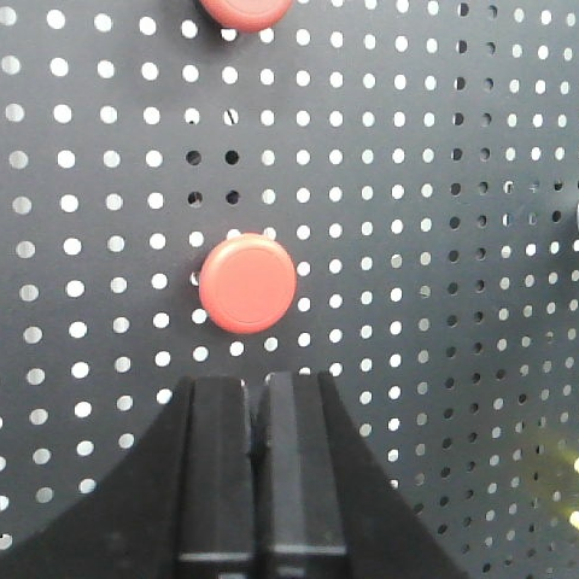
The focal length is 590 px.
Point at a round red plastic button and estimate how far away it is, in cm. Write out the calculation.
Position in the image: (247, 282)
Edges: (247, 234), (247, 333)
Size in the image = 333 − 234 = 99 px
Real size ≈ 4.0 cm
Depth = focal length × real size / size in the image = 590 × 4.0 / 99 = 23.8 cm
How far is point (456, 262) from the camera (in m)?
0.289
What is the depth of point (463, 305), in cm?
29.8
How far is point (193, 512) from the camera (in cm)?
7.8
